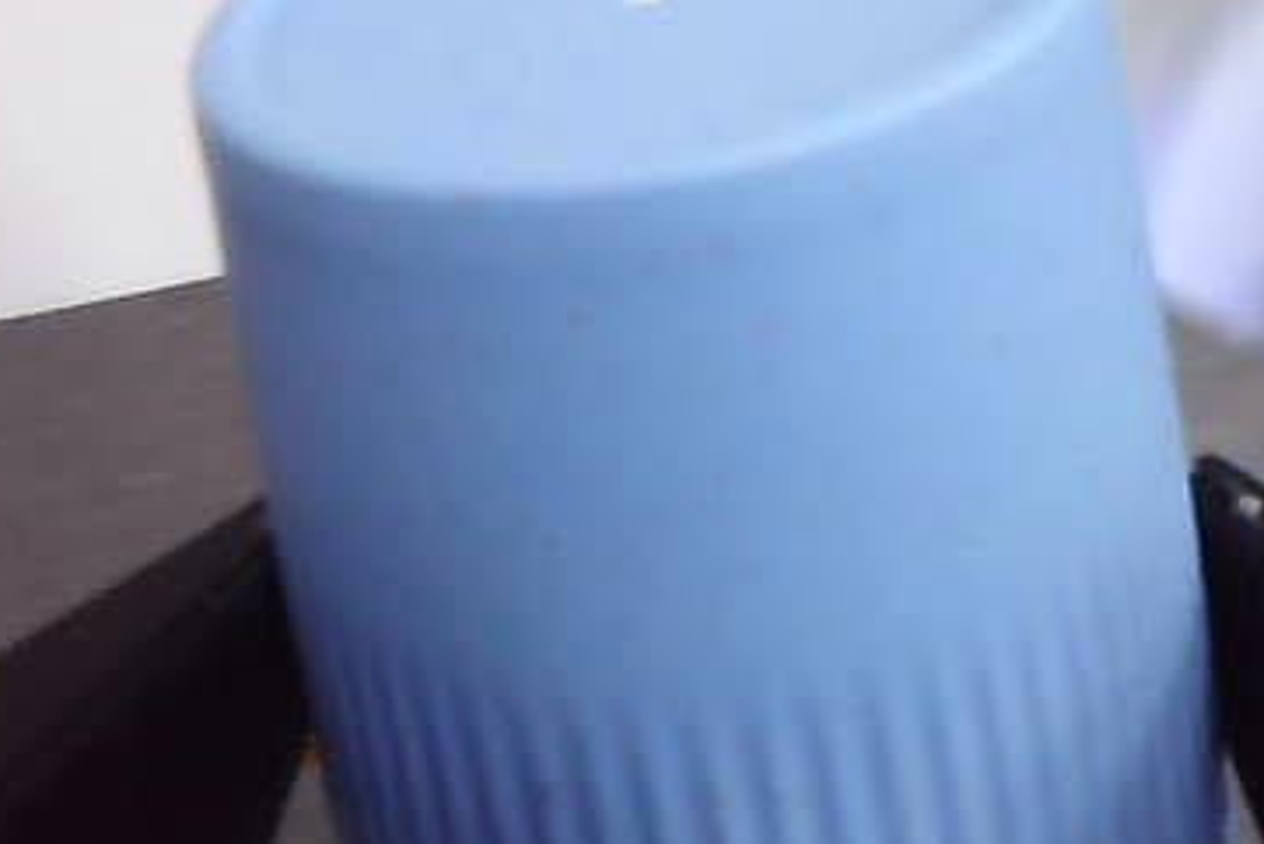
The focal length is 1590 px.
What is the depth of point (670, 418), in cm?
8.3
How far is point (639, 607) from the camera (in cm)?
8.6
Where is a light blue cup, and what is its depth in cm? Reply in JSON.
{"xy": [719, 474], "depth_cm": 8.4}
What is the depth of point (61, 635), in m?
0.100
